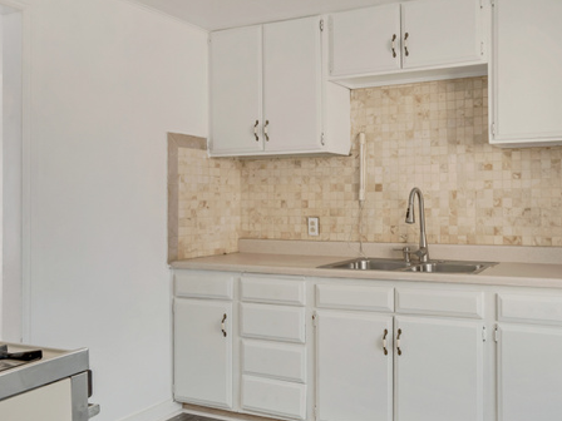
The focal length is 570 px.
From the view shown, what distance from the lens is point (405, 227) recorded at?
10.7 feet

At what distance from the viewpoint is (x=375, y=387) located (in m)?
2.74

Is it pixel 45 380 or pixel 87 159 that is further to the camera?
pixel 87 159

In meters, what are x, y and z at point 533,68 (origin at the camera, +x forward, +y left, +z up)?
(2.54, -1.20, 0.68)

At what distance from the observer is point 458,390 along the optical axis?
251cm

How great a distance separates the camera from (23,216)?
8.86 feet

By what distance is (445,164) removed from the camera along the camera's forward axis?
310 cm

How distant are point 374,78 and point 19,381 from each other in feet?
8.05

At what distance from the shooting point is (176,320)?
3.40 m

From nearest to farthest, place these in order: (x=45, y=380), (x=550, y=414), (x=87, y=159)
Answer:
1. (x=45, y=380)
2. (x=550, y=414)
3. (x=87, y=159)

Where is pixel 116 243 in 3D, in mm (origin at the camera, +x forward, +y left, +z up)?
(3110, 803, -166)

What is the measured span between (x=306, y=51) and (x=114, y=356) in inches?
74.8

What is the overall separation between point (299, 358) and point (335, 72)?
61.0 inches

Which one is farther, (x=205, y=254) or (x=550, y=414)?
(x=205, y=254)

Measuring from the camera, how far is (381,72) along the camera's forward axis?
298 cm

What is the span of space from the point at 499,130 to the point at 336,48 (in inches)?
40.6

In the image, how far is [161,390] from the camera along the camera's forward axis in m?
3.36

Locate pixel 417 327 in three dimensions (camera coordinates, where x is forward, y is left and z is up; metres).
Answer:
(2.61, -0.65, -0.55)

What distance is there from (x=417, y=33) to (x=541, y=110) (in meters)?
0.76

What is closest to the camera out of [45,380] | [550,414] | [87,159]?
[45,380]

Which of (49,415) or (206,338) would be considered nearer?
(49,415)

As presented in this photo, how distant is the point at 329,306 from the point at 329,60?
1345 mm

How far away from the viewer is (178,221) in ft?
11.3
